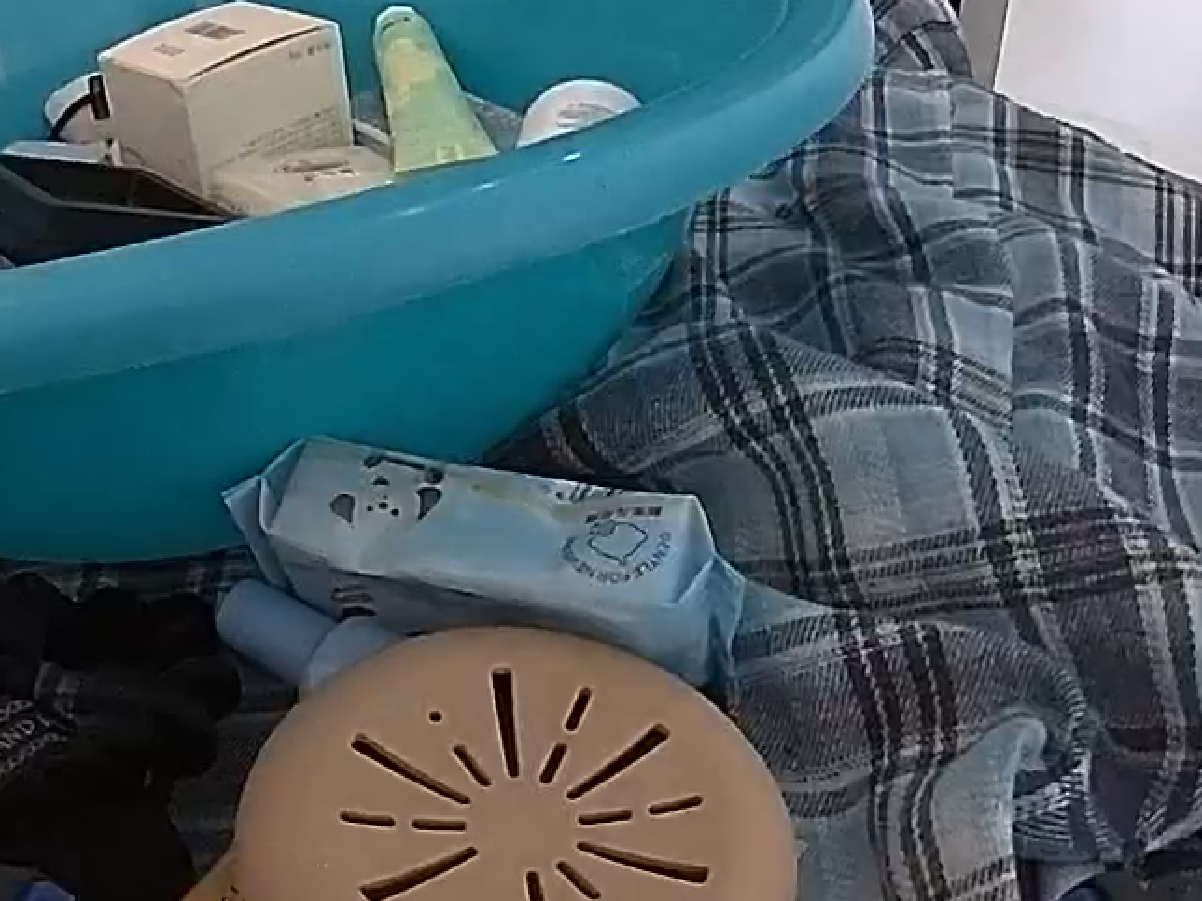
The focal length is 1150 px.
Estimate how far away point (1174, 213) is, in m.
0.33
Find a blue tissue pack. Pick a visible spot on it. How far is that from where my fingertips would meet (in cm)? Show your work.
Where the fingertips would meet: pixel (561, 866), depth ≈ 12.9 cm
Blue tissue pack: pixel (419, 543), depth ≈ 18.7 cm
Ahead = object depth - fingertip depth = 18.7 - 12.9 = 5.8 cm
Right of the fingertips ≈ -2.3 cm
Down from the fingertips ≈ -3.7 cm
Straight-line distance = √(ahead² + right² + down²) = √(5.8² + (-2.3)² + (-3.7)²) = 7.3 cm
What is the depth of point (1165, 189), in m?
0.34
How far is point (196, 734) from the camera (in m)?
0.18
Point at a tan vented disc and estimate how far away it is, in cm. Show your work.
Position in the image: (512, 855)
Opposite edges: (237, 865), (796, 865)
Size in pixels = 796 - 237 = 559 px
True size ≈ 7.9 cm
Depth = focal length × true size / size in pixels = 1150 × 7.9 / 559 = 16.3 cm
